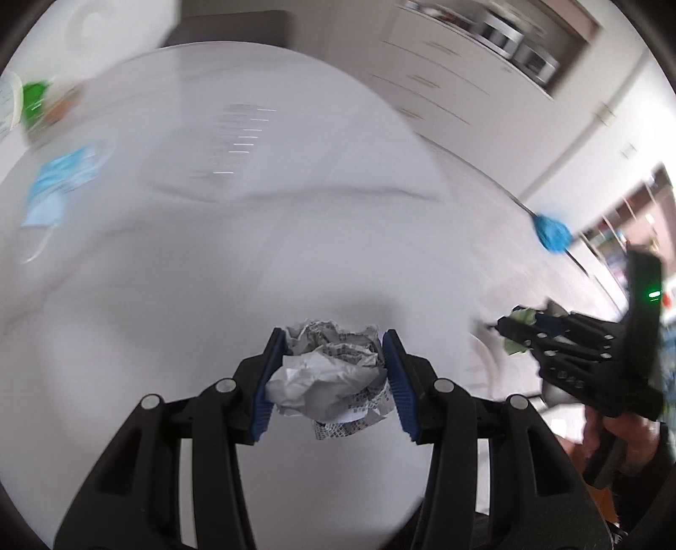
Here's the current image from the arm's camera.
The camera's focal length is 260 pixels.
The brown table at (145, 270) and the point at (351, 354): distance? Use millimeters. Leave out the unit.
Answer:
Can't see any brown table
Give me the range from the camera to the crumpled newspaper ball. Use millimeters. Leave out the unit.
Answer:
89
